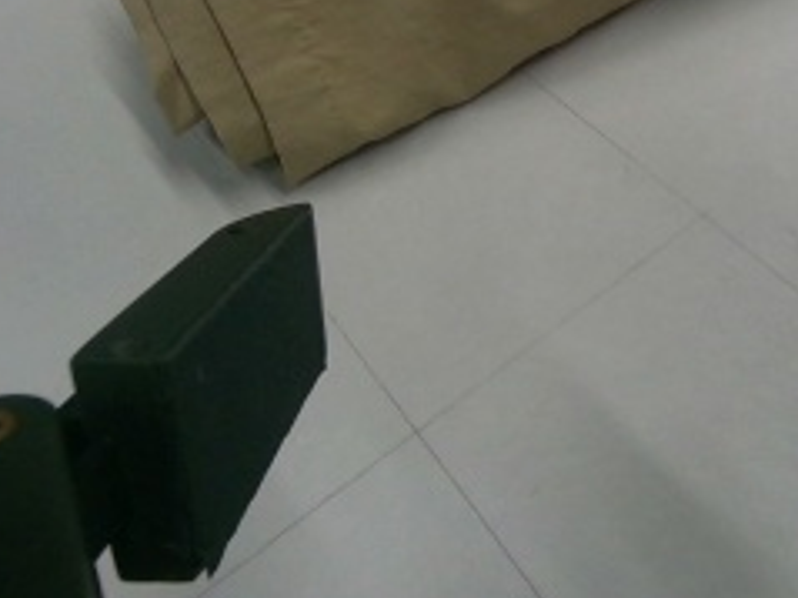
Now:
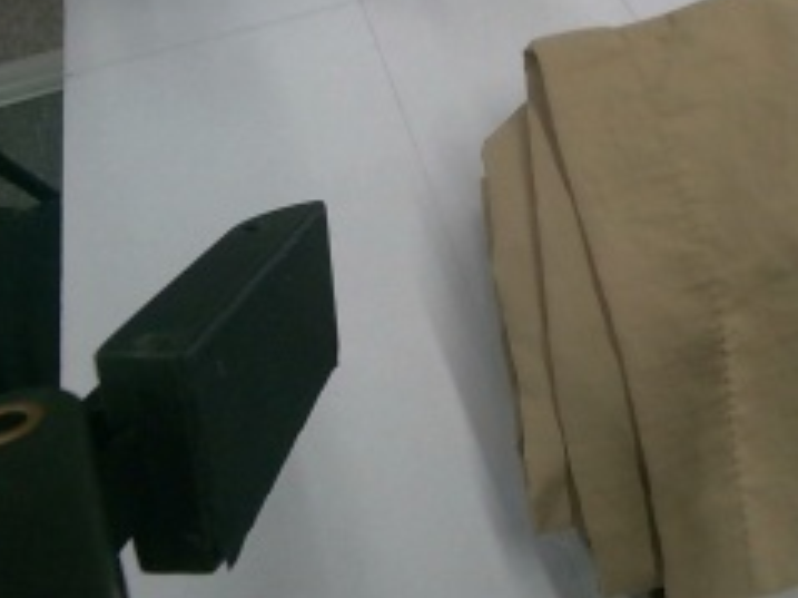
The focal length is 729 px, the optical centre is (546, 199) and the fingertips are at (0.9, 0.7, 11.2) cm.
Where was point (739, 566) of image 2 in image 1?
[330, 113]
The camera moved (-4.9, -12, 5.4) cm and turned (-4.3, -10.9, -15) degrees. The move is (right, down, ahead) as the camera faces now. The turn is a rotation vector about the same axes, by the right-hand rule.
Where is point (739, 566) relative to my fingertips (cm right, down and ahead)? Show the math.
Same point in image 1: (330, 113)
Lens distortion: small
Without the rotation = (330, 113) rotated by (4.3, 10.9, 15) degrees = (507, 27)
Shift in y = 27 − 566 = -539 px
Pixels from centre = 27 − 199 = -172 px
Depth = (focal length × move down − pixels from centre × move ahead) ÷ shift = (729 × (-12) − (-172) × 5.4) ÷ (-539) = (-8748 − (-928.8)) ÷ (-539) = -7819.2 ÷ (-539) = 14.5 cm
Right of the camera = (x − centre x) × depth ÷ focal length = (739 − 546) × 14.5 ÷ 729 = 3.8 cm
Down from the camera = (y − centre y) × depth ÷ focal length = (566 − 199) × 14.5 ÷ 729 = 7.3 cm
From the fingertips = (right, down, depth) − fingertips = (3.8, 7.3, 14.5) − (0.9, 0.7, 11.2) = (2.9, 6.6, 3.3) cm
Would the fingertips close on that exact spot? no
